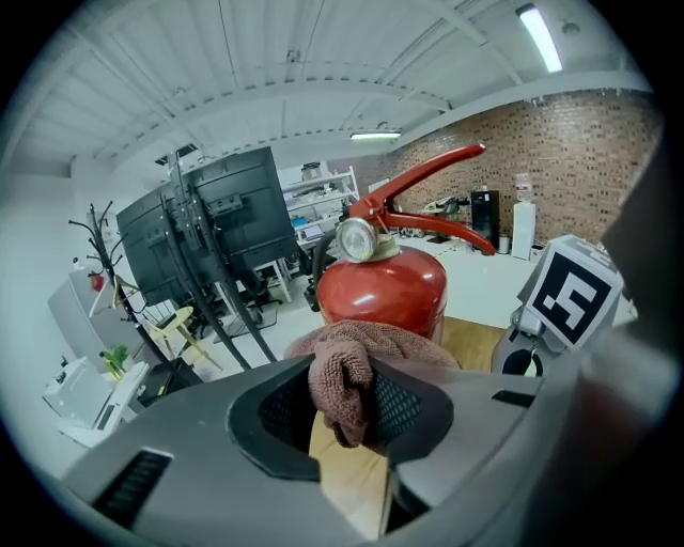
How long would a straight line from the pressure gauge at pixel (356, 240) to the spot at pixel (313, 184) be in meters? Round it.
Answer: 3.5
What's the straight distance from the spot at pixel (270, 343) over to the spot at pixel (462, 275) in meters? Round it.
Answer: 2.7
Need the camera-distance difference: the spot at pixel (313, 184) minus the pressure gauge at pixel (356, 240). (in meters) Round it.
Answer: 3.0
If I'm looking through this camera, how far away is the spot at pixel (462, 275) in meters? Round it.
Answer: 2.0
Find the real distance, not the image one, between the spot at pixel (386, 272) and the spot at pixel (222, 314). (in meters) Round it.
Answer: 3.2
